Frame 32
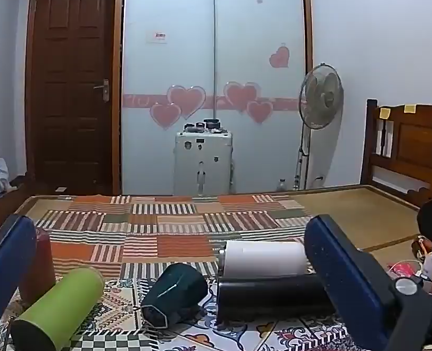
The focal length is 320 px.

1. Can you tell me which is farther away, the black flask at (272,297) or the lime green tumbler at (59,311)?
That's the black flask.
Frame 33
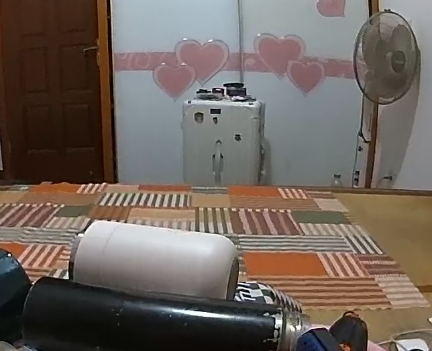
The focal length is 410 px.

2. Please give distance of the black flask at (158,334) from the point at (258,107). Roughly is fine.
I get 168 centimetres.
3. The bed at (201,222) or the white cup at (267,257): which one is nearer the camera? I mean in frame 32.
That would be the white cup.
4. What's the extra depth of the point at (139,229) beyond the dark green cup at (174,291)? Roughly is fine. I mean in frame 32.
Estimated 78 centimetres.
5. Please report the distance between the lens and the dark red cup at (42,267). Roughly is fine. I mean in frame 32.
The dark red cup at (42,267) sits about 39 centimetres away.
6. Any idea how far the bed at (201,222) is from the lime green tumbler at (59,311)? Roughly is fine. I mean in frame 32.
Somewhere around 97 centimetres.
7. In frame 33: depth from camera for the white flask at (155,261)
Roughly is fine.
32 centimetres or so.
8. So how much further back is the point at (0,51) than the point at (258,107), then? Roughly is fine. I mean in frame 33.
72 centimetres, approximately.
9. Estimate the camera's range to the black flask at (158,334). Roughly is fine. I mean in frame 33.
It's about 26 centimetres away.
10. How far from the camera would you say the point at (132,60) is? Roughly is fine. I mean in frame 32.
It's roughly 217 centimetres from the lens.
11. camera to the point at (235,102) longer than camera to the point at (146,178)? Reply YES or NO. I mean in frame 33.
NO
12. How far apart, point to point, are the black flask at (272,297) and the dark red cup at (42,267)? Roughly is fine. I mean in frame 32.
Estimated: 32 centimetres.
